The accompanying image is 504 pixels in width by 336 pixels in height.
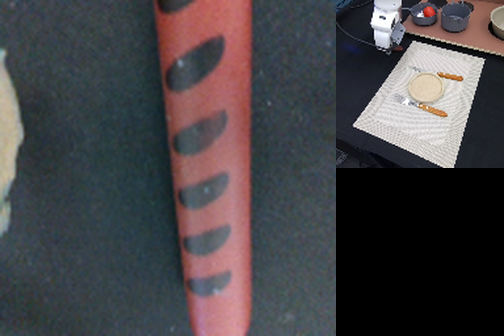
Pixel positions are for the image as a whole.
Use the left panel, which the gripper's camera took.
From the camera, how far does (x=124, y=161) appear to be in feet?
0.307

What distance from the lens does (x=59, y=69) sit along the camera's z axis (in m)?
0.083

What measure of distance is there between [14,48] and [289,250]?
9.2 centimetres

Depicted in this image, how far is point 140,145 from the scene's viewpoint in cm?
9.1

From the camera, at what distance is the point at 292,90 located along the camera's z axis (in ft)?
0.273

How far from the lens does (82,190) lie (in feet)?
0.320

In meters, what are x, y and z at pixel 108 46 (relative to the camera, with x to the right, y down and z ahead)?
(-0.015, -0.024, 0.081)

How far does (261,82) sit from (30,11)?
0.191 ft

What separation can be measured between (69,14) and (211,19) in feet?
0.116

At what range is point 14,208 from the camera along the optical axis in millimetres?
100

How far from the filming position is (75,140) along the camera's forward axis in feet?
0.298

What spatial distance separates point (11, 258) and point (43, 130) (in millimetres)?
40

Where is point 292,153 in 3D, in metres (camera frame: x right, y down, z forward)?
(0.035, -0.004, 0.091)

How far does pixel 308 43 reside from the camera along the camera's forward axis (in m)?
0.079

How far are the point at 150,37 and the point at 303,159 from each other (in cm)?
4.9

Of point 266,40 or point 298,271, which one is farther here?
point 298,271

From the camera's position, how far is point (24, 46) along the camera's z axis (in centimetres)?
8.0

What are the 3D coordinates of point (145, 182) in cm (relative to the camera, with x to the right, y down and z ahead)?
(-0.7, 0.3, 9.6)

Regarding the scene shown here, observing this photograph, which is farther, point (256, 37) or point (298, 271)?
point (298, 271)

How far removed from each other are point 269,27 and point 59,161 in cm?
6.3
